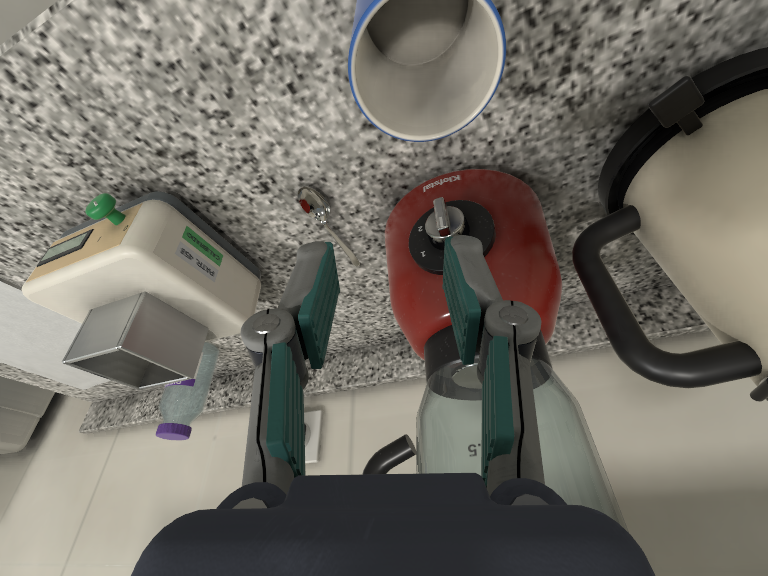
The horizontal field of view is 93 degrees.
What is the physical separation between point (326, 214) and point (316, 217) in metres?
0.012

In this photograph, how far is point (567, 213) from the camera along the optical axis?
396mm

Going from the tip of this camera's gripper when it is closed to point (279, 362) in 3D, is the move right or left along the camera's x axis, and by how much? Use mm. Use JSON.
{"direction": "left", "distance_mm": 29}

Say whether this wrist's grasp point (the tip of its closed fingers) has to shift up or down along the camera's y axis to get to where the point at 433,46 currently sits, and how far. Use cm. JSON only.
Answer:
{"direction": "up", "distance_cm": 16.9}

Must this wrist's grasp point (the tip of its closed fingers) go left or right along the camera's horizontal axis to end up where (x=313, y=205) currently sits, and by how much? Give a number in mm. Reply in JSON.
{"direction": "left", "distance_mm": 76}

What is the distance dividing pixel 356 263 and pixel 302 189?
0.422ft

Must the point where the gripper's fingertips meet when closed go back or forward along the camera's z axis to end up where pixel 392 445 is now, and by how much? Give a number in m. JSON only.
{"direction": "forward", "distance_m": 0.163}

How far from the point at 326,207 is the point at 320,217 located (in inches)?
0.56

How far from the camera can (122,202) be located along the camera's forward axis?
0.377 meters

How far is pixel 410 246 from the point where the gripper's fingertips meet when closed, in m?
0.177

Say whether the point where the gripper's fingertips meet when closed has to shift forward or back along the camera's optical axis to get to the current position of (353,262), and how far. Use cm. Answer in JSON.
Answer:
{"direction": "forward", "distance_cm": 32.0}

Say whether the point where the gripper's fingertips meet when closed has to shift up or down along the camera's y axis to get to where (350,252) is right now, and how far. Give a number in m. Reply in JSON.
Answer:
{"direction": "up", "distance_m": 0.042}

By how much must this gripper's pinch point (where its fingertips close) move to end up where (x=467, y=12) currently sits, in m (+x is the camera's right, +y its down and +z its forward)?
(0.052, -0.179, 0.101)

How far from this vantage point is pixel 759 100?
0.254 m

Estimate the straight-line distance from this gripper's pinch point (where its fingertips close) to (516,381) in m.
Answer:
0.064

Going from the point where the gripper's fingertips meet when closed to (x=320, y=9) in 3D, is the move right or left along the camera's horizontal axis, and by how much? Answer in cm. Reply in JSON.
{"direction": "left", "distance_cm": 4.5}

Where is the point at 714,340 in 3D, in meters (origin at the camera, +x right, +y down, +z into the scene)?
(0.424, 0.067, 0.466)

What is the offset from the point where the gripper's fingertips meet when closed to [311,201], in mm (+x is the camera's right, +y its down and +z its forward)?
(-77, -88, 239)

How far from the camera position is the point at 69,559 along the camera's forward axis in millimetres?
691

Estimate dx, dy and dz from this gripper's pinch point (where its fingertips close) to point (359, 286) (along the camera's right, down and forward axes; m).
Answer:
(-0.036, -0.001, 0.367)
